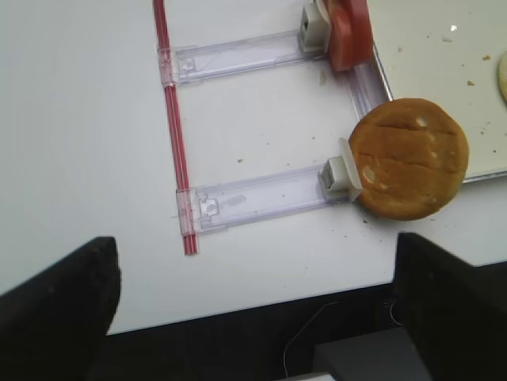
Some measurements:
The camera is 31.6 centimetres above the tabletop.
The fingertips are 19.2 centimetres off the tabletop.
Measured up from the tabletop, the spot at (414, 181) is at 4.9 centimetres.
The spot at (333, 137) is 0.0 centimetres above the tabletop.
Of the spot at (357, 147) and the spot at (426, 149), the spot at (357, 147) is lower.
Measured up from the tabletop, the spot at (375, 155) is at 3.5 centimetres.
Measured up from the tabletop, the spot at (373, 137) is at 3.8 centimetres.
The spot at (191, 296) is 0.0 centimetres above the tabletop.
